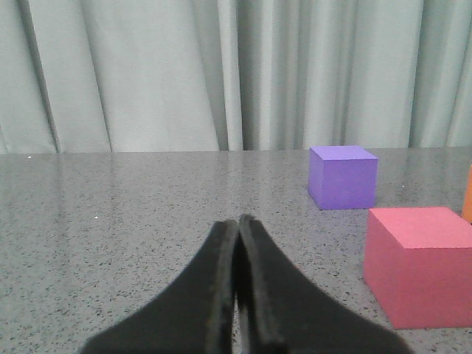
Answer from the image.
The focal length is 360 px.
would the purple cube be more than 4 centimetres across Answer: yes
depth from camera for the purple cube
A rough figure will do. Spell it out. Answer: forty centimetres
